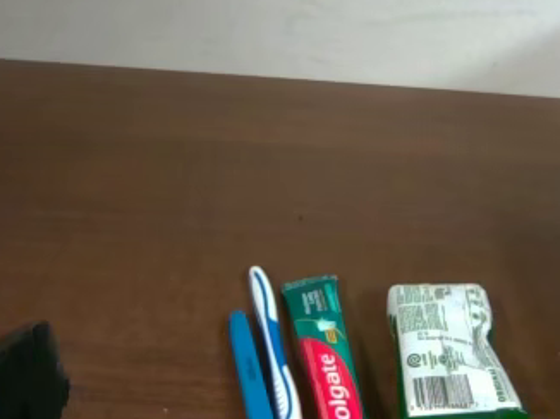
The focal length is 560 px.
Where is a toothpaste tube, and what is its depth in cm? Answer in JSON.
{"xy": [310, 294], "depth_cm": 32.8}
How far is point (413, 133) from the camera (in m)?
0.538
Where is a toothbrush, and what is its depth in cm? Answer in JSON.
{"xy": [287, 400], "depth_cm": 26.3}
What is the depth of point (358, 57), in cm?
62.1
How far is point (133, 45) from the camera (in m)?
0.631
